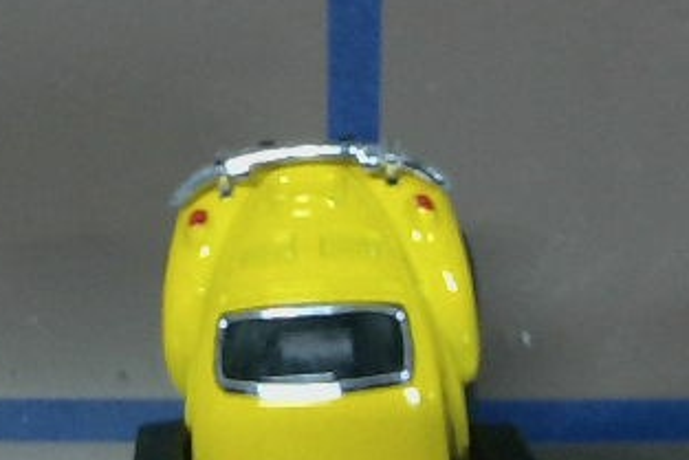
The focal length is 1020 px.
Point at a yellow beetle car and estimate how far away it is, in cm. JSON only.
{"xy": [320, 324], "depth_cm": 14.1}
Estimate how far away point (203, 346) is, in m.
0.144
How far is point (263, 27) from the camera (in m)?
0.191
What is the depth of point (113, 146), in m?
0.198
